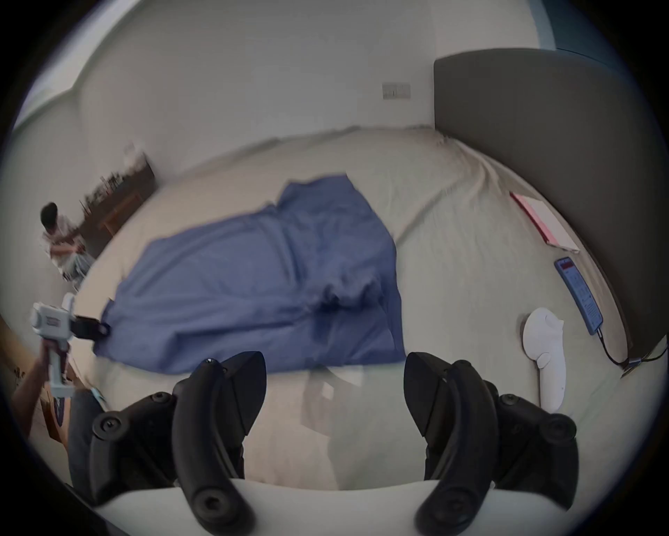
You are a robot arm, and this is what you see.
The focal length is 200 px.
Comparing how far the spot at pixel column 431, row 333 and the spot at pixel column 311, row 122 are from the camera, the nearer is the spot at pixel column 431, row 333.
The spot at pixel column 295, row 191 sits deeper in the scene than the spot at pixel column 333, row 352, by twenty-four centimetres.
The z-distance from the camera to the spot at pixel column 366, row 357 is nineteen centimetres.
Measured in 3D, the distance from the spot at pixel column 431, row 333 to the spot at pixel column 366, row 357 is eight centimetres.
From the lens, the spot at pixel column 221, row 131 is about one hundred centimetres away.
